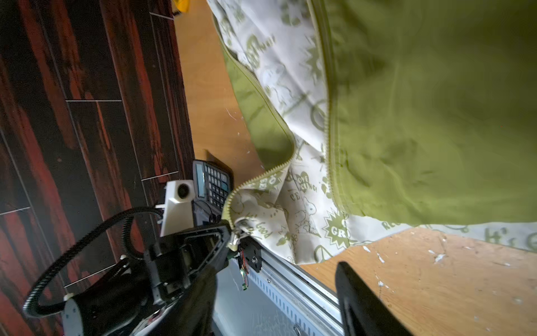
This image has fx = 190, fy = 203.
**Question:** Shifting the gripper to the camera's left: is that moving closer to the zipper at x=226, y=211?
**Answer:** yes

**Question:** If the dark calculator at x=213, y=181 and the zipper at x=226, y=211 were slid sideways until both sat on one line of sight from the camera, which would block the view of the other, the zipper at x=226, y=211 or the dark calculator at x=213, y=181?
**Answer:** the zipper

